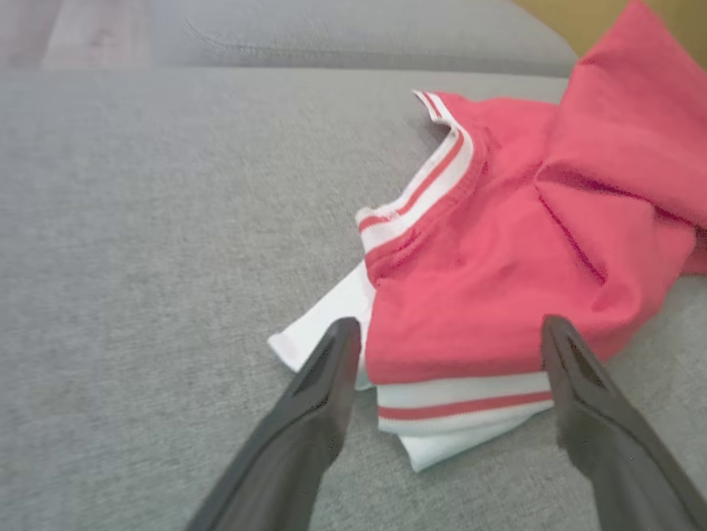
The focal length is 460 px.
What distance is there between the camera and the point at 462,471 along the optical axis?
131 mm

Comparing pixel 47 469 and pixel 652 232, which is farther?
pixel 652 232

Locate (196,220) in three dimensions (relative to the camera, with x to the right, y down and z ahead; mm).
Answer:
(-62, -18, 201)

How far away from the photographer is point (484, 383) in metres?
0.131

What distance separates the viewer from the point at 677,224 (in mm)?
186

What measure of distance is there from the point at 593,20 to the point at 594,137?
2.004 ft

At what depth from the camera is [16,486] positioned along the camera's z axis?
0.413 ft

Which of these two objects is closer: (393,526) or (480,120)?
(393,526)

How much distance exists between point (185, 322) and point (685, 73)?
0.980 ft

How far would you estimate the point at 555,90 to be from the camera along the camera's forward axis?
0.382 meters

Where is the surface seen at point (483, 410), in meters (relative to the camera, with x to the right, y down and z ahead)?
(0.038, 0.043, 0.129)

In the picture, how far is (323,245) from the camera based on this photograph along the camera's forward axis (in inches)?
7.61

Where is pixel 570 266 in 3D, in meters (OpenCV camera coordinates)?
(0.081, 0.000, 0.159)

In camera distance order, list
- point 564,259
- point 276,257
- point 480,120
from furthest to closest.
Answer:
point 480,120, point 276,257, point 564,259

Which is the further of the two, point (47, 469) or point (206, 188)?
point (206, 188)

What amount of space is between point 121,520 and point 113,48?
1427mm

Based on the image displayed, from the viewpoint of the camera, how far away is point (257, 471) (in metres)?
0.069

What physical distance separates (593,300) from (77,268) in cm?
18.1

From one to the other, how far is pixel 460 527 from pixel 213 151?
0.658ft

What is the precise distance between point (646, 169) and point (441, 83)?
21.1 cm

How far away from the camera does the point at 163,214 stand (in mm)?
202

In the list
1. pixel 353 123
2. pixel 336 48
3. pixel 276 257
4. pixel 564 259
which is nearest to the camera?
pixel 564 259

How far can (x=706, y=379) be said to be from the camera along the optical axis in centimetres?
15.9
